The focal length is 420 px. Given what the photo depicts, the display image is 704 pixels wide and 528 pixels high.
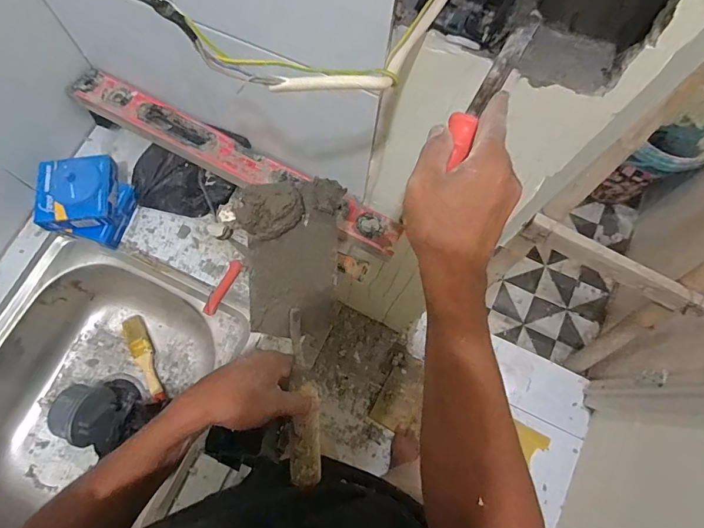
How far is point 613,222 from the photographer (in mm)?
1739

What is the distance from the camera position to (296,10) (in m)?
0.551

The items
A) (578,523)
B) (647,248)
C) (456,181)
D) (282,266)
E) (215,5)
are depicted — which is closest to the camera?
(456,181)

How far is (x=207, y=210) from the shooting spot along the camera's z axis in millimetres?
678

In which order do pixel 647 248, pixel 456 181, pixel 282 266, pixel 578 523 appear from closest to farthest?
pixel 456 181 < pixel 282 266 < pixel 578 523 < pixel 647 248

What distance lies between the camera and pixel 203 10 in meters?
0.483

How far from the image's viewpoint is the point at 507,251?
4.140 feet

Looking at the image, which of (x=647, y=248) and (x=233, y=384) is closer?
(x=233, y=384)

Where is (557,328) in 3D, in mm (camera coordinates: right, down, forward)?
(749, 241, 1608)

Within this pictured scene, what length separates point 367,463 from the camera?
136.5 cm

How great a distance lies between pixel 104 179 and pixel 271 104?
28.3cm

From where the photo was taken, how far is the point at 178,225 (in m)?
0.685

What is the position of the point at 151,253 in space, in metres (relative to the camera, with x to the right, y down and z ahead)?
(-0.329, -0.017, 0.666)

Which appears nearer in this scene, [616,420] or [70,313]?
[70,313]

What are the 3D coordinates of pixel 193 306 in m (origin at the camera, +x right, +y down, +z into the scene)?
(-0.251, 0.067, 0.646)

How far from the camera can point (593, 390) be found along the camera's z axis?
4.710 feet

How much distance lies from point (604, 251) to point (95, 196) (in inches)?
46.90

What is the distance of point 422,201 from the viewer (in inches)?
12.63

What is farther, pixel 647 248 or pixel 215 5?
pixel 647 248

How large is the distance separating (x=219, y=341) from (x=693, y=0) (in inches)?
24.25

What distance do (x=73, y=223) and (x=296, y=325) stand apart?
415 mm

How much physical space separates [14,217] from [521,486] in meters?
0.804

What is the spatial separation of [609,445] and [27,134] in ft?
5.278
